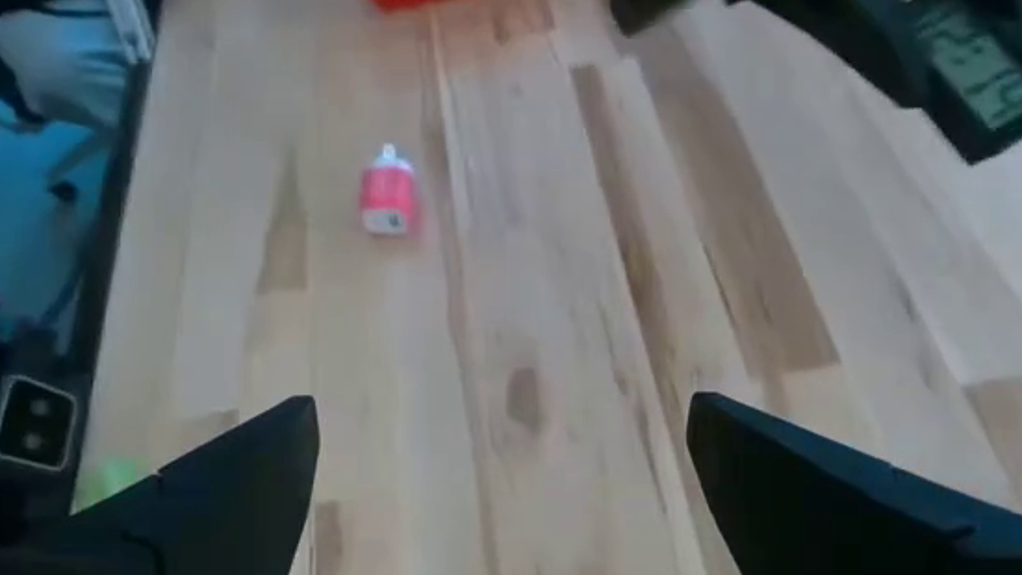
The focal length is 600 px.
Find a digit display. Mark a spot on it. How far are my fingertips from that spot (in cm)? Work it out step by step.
Where the fingertips would meet: at (518, 416), depth ≈ 10.9 cm
Digit display: at (989, 80), depth ≈ 21.2 cm
Forward = object depth - fingertip depth = 21.2 - 10.9 = 10.3 cm
Right of the fingertips ≈ 17.8 cm
Down from the fingertips ≈ -10.1 cm
Straight-line distance = √(forward² + right² + down²) = √(10.3² + 17.8² + (-10.1)²) = 22.9 cm
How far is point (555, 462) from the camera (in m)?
0.29
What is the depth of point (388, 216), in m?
0.35
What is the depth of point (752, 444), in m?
0.09
